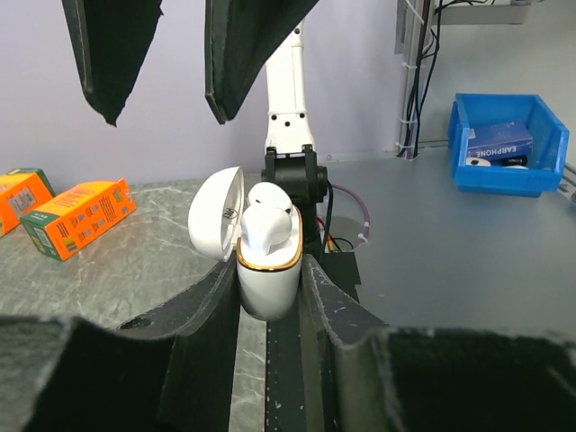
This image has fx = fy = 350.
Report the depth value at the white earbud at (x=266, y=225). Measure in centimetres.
11.7 cm
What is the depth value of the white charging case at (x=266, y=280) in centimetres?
11.3 cm
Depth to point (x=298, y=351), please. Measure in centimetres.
38.9 cm
